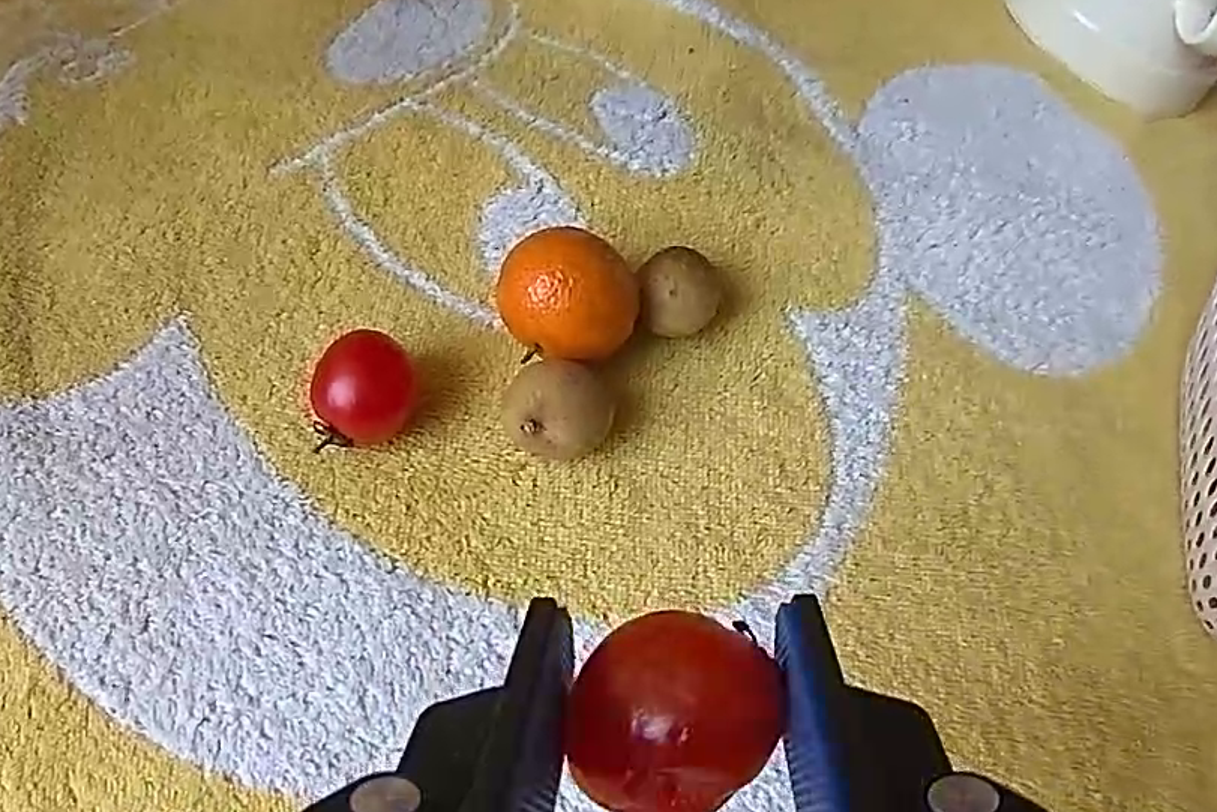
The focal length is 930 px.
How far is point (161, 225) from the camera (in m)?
0.258
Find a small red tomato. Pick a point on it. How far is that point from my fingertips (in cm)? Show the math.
Where the fingertips would meet: at (670, 629), depth ≈ 13.1 cm
Small red tomato: at (677, 709), depth ≈ 10.5 cm
Ahead = object depth − fingertip depth = 10.5 − 13.1 = -2.6 cm
Right of the fingertips ≈ 0.1 cm
Down from the fingertips ≈ 0.3 cm
Straight-line distance = √(ahead² + right² + down²) = √((-2.6)² + 0.1² + 0.3²) = 2.6 cm
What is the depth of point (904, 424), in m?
0.275
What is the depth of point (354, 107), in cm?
29.0
